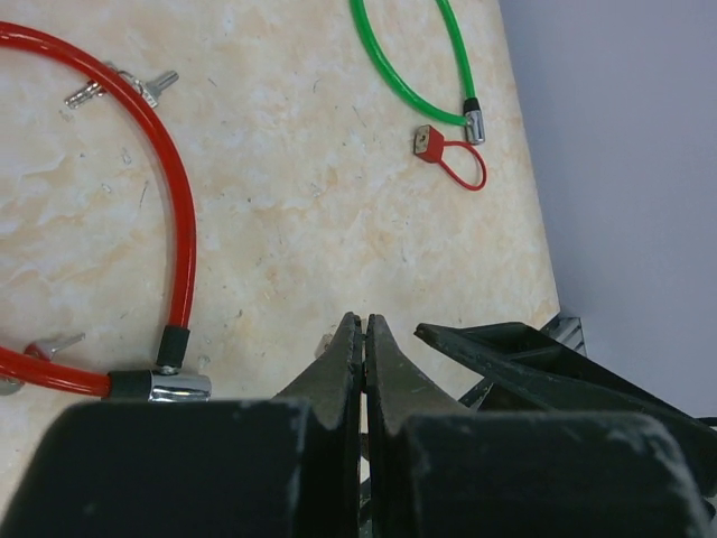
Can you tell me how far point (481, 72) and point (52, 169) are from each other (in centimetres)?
54.3

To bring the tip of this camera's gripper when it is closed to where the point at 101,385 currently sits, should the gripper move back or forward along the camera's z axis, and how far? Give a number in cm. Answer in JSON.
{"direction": "forward", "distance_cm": 9.5}

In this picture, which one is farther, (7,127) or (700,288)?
(700,288)

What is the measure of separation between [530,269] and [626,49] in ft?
1.102

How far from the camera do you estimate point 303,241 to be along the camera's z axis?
1.228 feet

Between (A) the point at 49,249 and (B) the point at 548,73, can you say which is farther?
(B) the point at 548,73

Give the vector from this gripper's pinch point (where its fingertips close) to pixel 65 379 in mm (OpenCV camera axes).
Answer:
(-163, 40, 85)

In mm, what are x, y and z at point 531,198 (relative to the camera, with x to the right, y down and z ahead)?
(263, -111, 686)

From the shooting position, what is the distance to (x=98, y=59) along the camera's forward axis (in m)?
0.274

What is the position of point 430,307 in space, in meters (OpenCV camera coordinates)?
(0.074, 0.042, 0.488)

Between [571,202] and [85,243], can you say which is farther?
[571,202]

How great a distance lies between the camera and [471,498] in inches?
1.18

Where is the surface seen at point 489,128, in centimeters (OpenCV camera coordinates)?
(17.5, -19.8, 61.2)

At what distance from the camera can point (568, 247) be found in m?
0.732

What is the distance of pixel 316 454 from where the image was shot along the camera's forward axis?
45 millimetres

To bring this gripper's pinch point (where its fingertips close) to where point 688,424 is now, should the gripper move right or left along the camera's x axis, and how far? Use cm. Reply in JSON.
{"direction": "right", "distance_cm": 11.9}

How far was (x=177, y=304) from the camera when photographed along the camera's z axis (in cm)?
28.6

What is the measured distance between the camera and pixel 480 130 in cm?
55.5

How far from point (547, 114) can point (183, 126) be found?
23.52 inches

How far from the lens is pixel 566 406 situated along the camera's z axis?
0.565ft

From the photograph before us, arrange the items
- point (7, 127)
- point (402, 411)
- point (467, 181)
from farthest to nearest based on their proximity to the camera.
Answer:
point (467, 181), point (7, 127), point (402, 411)

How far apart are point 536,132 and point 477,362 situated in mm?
650

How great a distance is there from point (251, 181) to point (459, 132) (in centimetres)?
31.6

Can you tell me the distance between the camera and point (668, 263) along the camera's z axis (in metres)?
0.642

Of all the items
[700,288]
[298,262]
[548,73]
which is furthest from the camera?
[548,73]

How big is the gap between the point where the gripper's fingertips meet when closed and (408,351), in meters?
0.318

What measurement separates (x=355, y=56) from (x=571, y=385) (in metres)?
0.380
